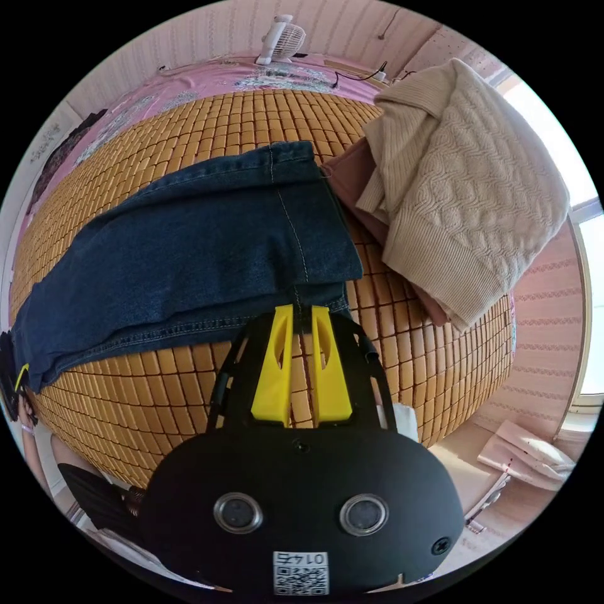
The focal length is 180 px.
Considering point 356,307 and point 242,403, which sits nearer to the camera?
point 242,403

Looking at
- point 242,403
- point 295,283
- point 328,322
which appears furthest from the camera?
point 295,283

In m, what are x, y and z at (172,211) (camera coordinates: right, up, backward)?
(-0.133, 0.097, -0.133)

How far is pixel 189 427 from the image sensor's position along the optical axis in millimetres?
131

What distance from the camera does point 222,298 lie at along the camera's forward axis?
138mm

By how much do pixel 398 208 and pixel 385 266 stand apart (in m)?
0.068

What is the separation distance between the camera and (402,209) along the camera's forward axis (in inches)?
4.56

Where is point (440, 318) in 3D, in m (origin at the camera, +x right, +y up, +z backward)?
(0.142, -0.010, -0.153)

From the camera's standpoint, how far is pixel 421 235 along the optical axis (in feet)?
0.390

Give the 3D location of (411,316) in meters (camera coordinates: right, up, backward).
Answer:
(0.120, -0.008, -0.177)

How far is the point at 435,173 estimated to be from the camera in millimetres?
90

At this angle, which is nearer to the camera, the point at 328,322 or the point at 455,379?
the point at 328,322

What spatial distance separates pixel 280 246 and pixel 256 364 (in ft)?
0.337

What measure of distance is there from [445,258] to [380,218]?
0.071 m

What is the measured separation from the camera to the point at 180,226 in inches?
5.25

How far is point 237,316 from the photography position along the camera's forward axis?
14.2 centimetres

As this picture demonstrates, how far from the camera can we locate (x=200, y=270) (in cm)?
13.5

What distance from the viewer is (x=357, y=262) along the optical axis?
0.473 ft

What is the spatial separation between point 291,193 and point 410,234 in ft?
0.374

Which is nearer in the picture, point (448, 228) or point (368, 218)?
point (448, 228)

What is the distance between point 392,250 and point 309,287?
0.082 meters

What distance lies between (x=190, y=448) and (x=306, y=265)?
0.136 m

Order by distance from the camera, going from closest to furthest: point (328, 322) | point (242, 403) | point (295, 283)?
1. point (242, 403)
2. point (328, 322)
3. point (295, 283)
